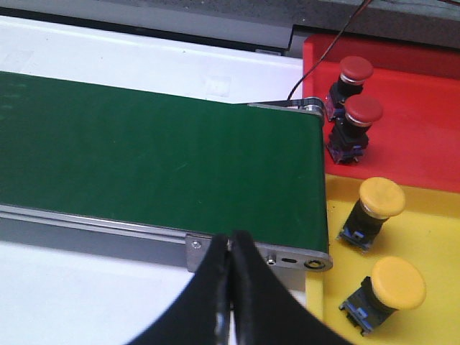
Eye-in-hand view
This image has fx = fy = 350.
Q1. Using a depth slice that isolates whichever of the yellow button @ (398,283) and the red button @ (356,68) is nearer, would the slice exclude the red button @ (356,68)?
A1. yes

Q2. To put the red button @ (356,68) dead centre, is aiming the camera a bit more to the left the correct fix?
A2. no

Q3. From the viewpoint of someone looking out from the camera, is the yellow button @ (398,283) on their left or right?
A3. right

